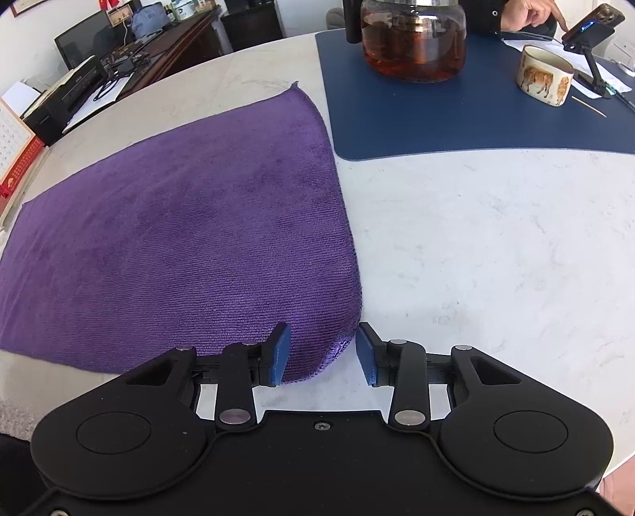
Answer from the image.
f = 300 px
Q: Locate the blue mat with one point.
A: (456, 115)
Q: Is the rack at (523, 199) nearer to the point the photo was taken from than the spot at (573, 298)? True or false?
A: No rack in view, so I can't say.
